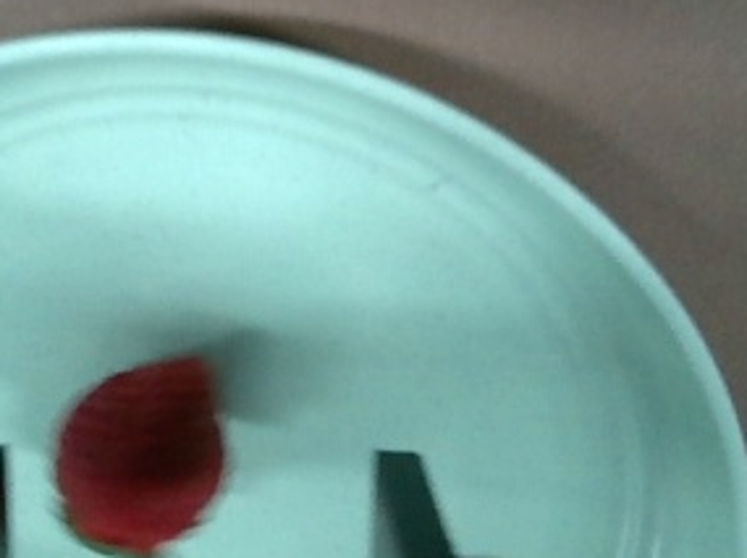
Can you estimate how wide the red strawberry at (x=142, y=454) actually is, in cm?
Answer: 2.9cm
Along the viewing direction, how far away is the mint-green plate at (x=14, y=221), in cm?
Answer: 18.5cm
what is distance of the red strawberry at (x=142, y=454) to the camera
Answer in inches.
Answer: 6.8in
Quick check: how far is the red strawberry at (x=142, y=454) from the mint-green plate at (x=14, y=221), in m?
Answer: 0.048m
